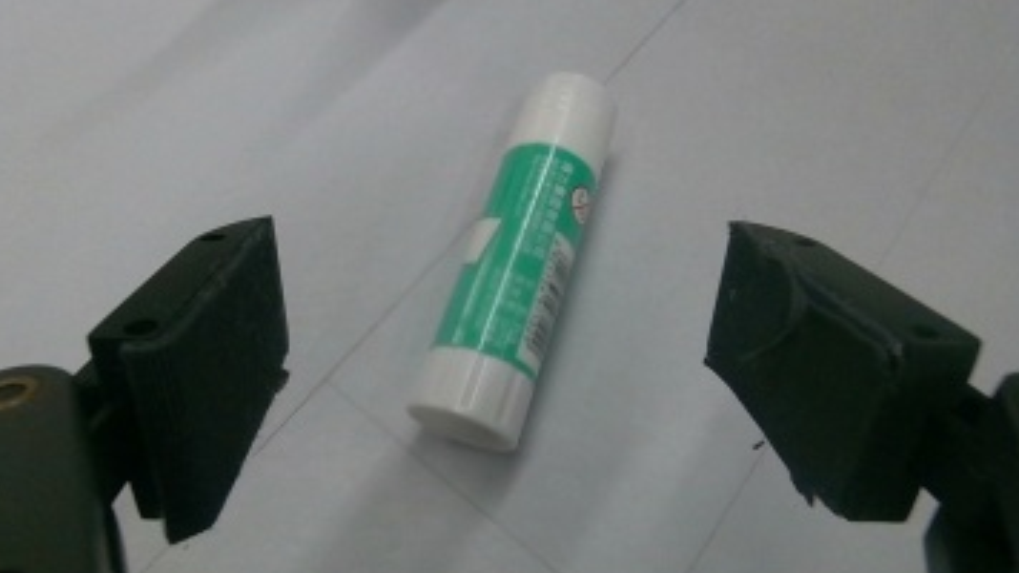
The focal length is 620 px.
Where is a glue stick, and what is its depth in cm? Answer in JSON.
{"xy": [485, 356], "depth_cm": 12.9}
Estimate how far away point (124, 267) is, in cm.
17.3
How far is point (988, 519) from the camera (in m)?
0.064
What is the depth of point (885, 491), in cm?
7.7
